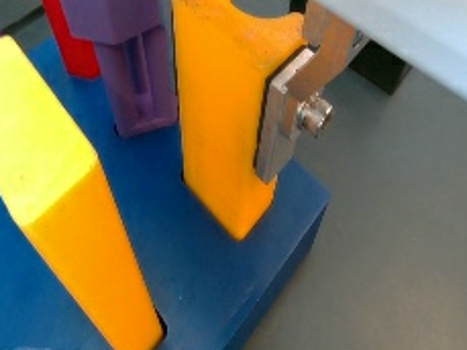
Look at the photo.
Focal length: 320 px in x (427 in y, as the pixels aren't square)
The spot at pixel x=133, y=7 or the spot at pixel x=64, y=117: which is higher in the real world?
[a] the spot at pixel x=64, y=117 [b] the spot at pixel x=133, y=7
a
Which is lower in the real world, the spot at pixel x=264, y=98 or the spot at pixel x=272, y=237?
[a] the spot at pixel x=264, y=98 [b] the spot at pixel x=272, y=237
b
